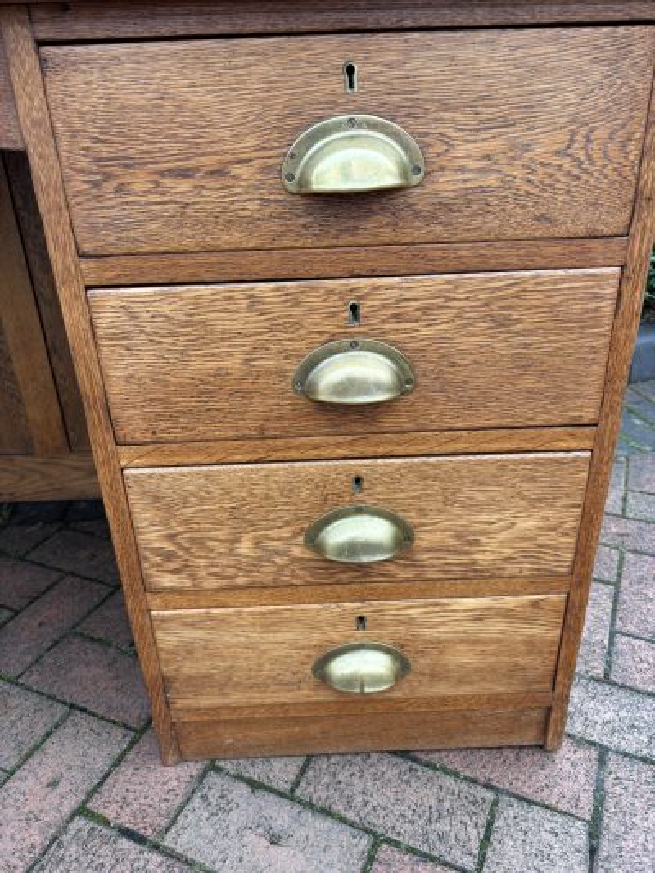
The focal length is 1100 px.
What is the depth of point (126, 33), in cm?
71.9
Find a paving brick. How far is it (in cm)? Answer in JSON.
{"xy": [402, 801], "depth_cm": 101.4}
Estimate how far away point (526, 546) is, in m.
0.912
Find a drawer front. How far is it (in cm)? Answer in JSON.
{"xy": [420, 318], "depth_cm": 80.6}
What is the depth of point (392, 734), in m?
1.051
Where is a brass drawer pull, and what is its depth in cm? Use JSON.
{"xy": [352, 158], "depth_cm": 73.6}
